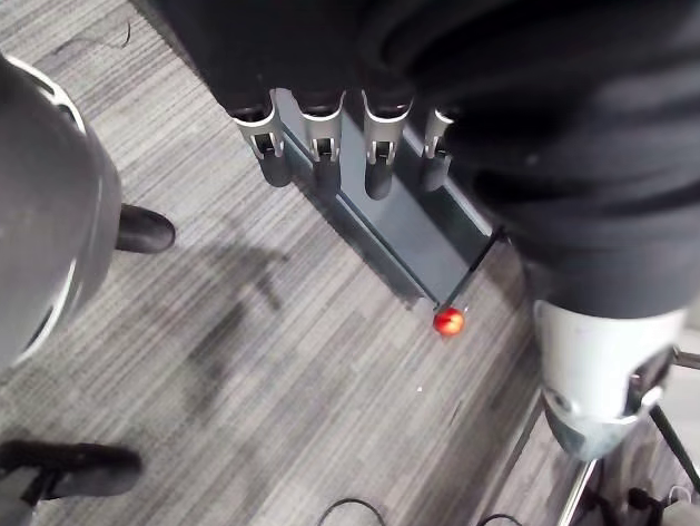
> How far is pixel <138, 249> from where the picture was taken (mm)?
Maybe 534 mm.
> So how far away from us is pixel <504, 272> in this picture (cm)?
Close to 80.8 cm.
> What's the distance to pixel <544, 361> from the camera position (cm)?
Looks like 9.5 cm.
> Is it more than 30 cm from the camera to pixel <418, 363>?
yep
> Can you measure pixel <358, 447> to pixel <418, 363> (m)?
The distance is about 0.203 m.
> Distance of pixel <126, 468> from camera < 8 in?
nope
